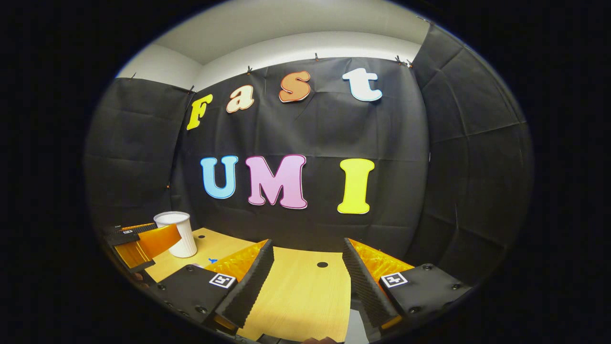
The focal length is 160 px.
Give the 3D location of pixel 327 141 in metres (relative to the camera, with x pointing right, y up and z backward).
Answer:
(0.110, 0.200, -0.767)

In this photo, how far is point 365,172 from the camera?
0.72 m

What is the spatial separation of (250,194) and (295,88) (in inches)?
31.46

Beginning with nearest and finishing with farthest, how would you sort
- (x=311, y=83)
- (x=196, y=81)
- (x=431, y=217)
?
(x=431, y=217), (x=311, y=83), (x=196, y=81)

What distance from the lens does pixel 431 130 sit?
0.59m

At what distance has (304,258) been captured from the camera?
731mm

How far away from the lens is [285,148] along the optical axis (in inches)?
32.25

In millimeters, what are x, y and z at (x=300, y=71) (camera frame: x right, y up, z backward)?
(-37, 786, -793)

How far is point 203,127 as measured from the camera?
0.98 meters

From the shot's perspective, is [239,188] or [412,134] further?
[239,188]

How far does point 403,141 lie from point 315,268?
857 mm

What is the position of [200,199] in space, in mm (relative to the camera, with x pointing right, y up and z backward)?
(-850, -215, -995)

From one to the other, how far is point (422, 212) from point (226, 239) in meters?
1.24

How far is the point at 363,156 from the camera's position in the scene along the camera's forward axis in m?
0.73

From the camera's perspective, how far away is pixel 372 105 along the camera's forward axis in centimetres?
70.2

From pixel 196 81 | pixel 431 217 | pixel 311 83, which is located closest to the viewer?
pixel 431 217

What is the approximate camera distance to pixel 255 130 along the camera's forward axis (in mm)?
863

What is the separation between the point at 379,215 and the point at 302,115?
2.426 feet

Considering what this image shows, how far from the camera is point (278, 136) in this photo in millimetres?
828

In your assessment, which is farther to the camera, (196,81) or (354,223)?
(196,81)

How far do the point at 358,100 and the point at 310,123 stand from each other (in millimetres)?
317

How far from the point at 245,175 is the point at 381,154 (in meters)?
0.78
